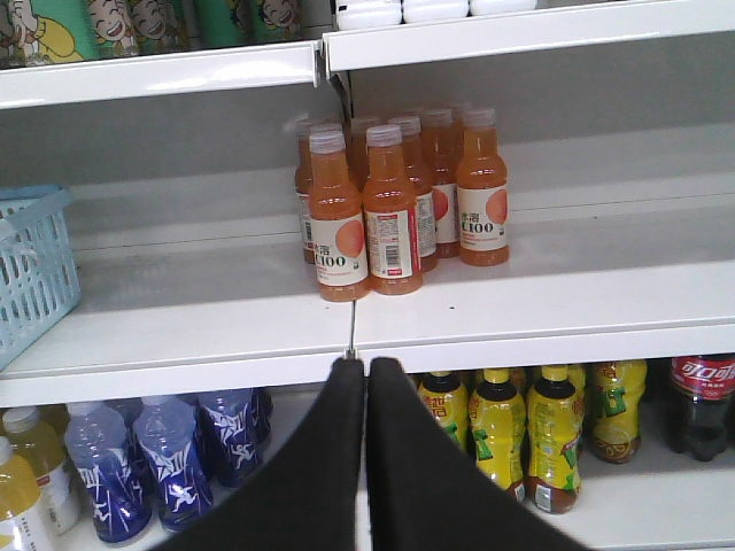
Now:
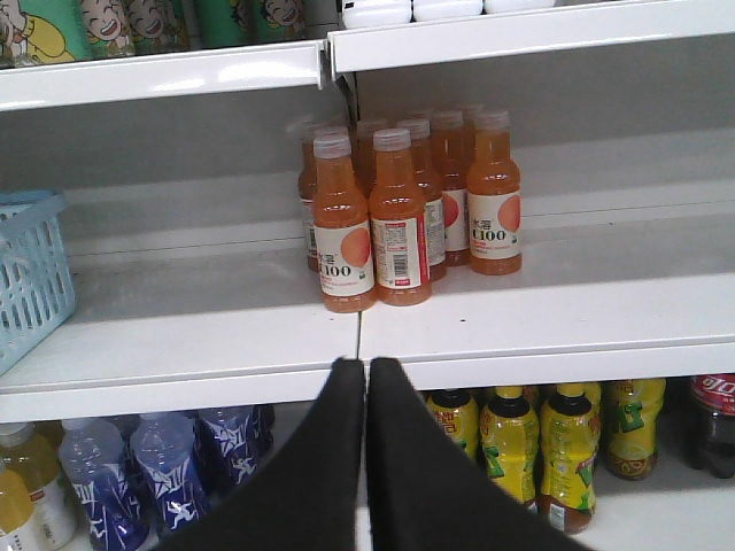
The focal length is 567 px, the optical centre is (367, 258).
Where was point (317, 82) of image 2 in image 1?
[312, 80]
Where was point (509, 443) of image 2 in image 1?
[497, 426]
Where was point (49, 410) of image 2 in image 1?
[56, 394]
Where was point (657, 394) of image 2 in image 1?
[639, 379]
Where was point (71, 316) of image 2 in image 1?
[76, 306]
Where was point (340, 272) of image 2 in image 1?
[335, 262]
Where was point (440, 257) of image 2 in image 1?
[431, 249]
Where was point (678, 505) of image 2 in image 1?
[659, 486]
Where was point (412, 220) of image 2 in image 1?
[404, 213]
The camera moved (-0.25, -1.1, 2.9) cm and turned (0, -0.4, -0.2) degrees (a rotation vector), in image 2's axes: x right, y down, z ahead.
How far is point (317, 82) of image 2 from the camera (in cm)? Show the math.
In image 1: (312, 80)
Lens distortion: small
Without the rotation = (312, 80) rotated by (0, 0.4, 0.2) degrees = (317, 80)
Shift in y = 80 - 82 = -2 px, too small to triangulate
Depth ≈ 44.0 cm
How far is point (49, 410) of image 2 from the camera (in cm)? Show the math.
In image 1: (56, 394)
Lens distortion: small
Without the rotation = (56, 394) rotated by (0, 0.4, 0.2) degrees = (61, 392)
Shift in y = 392 - 410 = -18 px
Pixels from centre = 392 - 258 = 134 px
Depth = (focal length * move down - pixels from centre * move ahead) / shift = (567 * (-1.1) - 134 * 2.9) / (-18) = (-623.7 - 388.6) / (-18) = -1012.3 / (-18) = 56.2 cm
